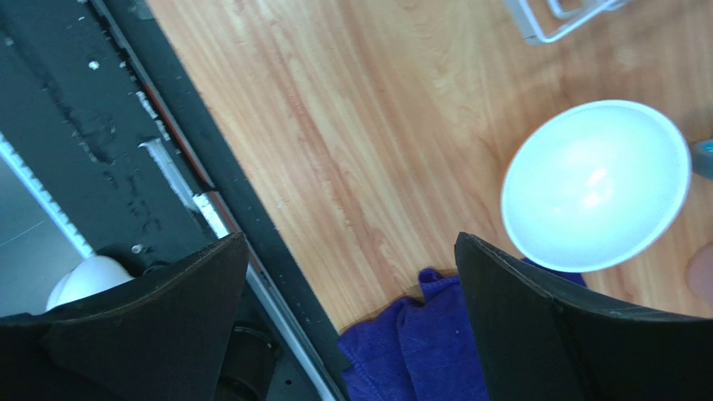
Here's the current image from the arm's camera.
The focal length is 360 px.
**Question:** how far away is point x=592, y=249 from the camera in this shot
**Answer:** 256 mm.

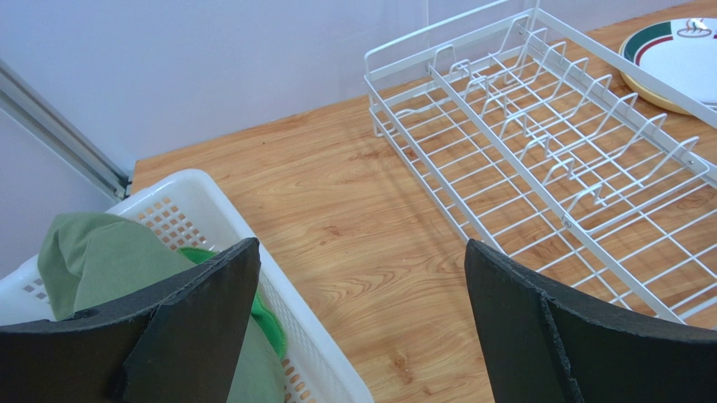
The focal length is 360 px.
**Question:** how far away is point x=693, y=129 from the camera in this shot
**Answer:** 469 mm.

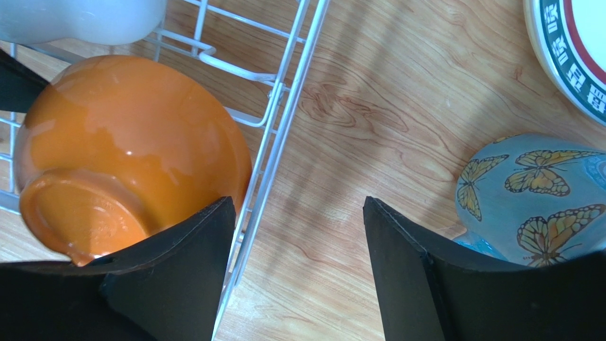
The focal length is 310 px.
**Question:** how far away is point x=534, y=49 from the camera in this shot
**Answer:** 170 mm.

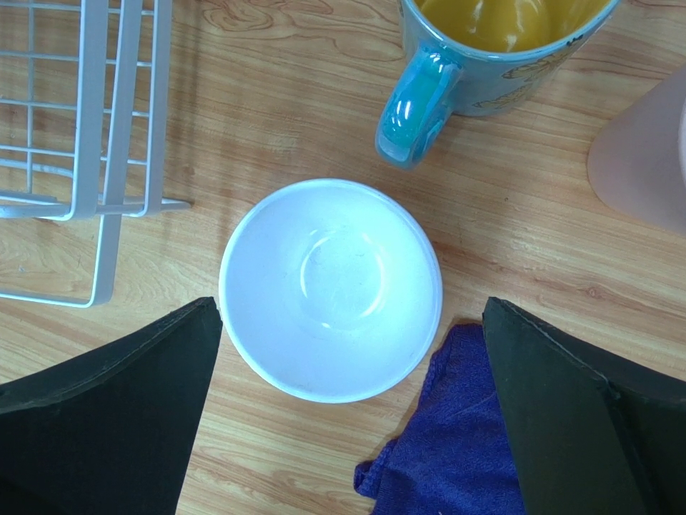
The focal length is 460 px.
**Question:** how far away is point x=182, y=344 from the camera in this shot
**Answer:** 119 mm.

